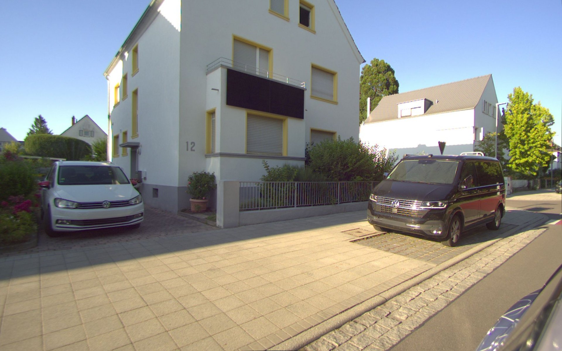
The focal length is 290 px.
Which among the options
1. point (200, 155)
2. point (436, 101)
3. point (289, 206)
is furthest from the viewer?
point (436, 101)

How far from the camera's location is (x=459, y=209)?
241 inches

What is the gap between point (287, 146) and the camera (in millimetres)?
11223

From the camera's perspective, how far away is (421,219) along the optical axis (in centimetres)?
585

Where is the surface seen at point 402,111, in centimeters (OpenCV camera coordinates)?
(1429, -669, 3323)

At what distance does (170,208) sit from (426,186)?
25.8 ft

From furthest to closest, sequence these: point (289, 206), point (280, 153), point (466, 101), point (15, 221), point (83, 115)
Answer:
1. point (83, 115)
2. point (466, 101)
3. point (280, 153)
4. point (289, 206)
5. point (15, 221)

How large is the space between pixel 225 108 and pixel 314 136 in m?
5.62

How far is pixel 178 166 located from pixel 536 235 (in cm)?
1000

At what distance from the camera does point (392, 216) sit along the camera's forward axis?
6343 mm

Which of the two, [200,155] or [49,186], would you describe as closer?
[49,186]

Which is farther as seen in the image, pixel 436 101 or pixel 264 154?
pixel 436 101

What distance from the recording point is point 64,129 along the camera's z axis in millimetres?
52738

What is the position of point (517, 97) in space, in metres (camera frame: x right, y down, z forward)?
(26.11, -7.84, 31.52)

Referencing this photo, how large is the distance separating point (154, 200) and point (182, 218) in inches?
134

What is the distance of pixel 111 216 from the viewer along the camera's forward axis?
6.10m

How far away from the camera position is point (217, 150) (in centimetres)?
946

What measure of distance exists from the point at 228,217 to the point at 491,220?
671 cm

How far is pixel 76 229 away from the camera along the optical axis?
227 inches

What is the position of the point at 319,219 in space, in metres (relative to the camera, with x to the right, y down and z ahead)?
(1.24, 1.35, 8.54)

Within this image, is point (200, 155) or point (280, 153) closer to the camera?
point (200, 155)

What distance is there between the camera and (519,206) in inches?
559

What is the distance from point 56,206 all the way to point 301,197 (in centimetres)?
646
